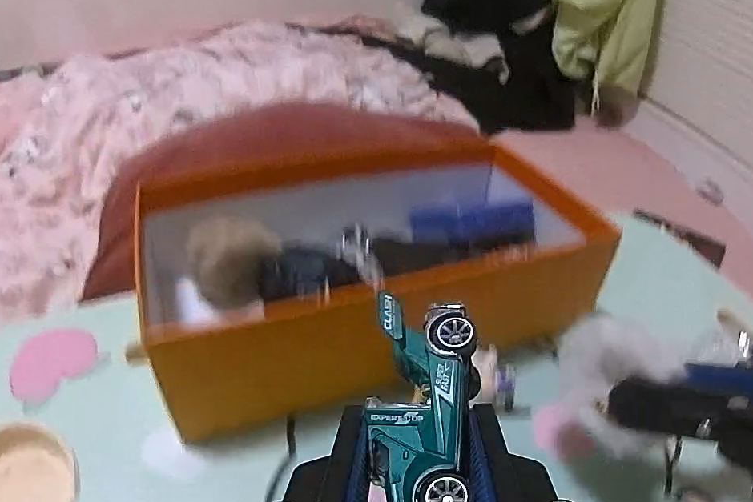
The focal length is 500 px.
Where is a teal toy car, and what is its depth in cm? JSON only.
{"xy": [416, 440], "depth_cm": 10.0}
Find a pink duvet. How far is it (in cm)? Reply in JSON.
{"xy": [15, 256], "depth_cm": 39.7}
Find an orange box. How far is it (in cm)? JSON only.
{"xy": [313, 354], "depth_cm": 19.2}
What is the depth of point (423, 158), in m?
0.31
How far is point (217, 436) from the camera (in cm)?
20.1
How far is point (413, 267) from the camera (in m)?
0.27
